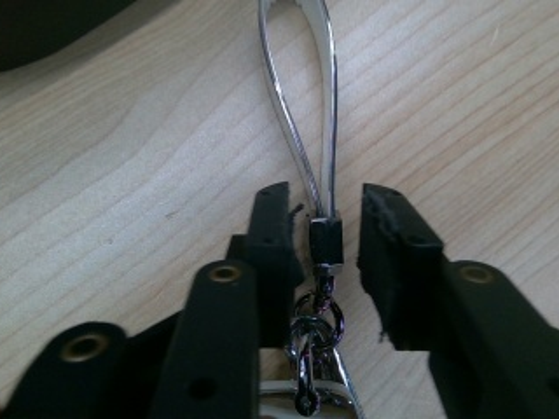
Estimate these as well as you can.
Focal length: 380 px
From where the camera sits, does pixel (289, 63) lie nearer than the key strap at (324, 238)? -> no
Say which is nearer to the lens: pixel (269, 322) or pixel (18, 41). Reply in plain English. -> Between pixel (269, 322) and pixel (18, 41), the one closer to the camera is pixel (269, 322).
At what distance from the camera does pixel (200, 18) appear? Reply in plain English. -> Measured from the camera, pixel (200, 18) is 4.8 in away.
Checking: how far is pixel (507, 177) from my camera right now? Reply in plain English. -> Relative to the camera, pixel (507, 177) sits at a depth of 4.8 in.
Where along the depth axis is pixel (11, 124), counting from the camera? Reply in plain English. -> The scene depth at pixel (11, 124) is 4.7 in.
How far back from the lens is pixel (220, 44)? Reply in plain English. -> Along the camera's viewing axis, pixel (220, 44) is 4.8 in out.
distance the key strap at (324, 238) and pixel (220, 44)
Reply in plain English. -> Measured in 3D, the distance from the key strap at (324, 238) to pixel (220, 44) is 2.9 in.
